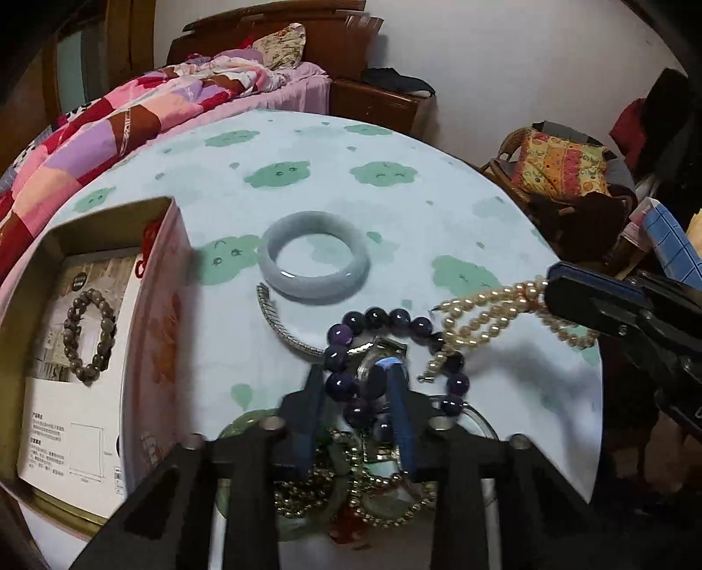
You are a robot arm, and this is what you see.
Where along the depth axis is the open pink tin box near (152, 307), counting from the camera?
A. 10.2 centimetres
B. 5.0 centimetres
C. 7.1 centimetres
A
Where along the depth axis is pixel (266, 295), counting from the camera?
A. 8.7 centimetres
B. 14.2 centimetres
B
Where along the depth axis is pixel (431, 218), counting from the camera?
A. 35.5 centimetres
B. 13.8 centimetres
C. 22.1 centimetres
C
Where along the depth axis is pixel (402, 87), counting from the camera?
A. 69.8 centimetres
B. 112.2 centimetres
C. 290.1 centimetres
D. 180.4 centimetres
B
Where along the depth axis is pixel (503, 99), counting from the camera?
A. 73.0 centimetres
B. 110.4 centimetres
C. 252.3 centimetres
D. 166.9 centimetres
B
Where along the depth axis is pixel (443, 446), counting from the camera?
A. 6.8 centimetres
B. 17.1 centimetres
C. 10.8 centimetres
A
